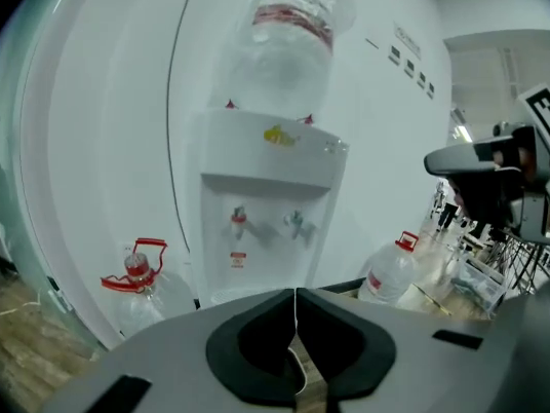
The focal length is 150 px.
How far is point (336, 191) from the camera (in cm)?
31.6
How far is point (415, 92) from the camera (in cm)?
58.8
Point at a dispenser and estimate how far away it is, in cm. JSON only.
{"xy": [266, 214], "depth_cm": 30.7}
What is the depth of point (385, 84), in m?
0.518
